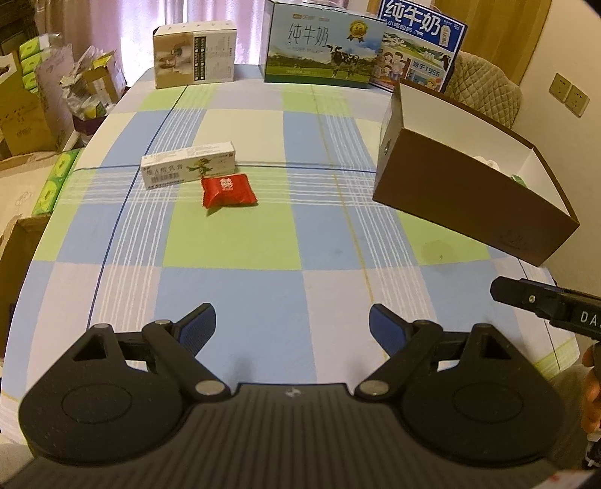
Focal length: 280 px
What is the depth value of the long white carton seen at (188, 169)?
Options: 18.3cm | 34.3cm | 9.7cm | 5.2cm

34.3cm

What is the depth value of the beige box seen at (195, 53)?
Options: 74.1cm | 47.8cm

47.8cm

What is the depth value of the red snack packet seen at (228, 190)?
Options: 65.0cm | 32.5cm | 16.3cm | 129.7cm

32.5cm

What is the depth value of the brown open box seen at (469, 195)?
Options: 8.3cm | 20.3cm | 12.9cm | 31.8cm

31.8cm

What is the depth value of the table seen at (263, 244)?
Options: 31.0cm | 149.3cm | 88.4cm | 52.4cm

31.0cm

If you measured straight from the beige box seen at (195, 53) to the red snack packet seen at (228, 190) with a ruler, what would you get?
Options: 39.7cm | 159.8cm | 79.6cm

39.7cm

Do you know how wide the red snack packet seen at (228, 190) is?
Options: 1.8cm | 3.8cm

3.8cm

Based on this photo, what's the distance between the table seen at (263, 244) and the brown open box seen at (469, 195)?
Options: 27.5cm | 45.6cm

27.5cm

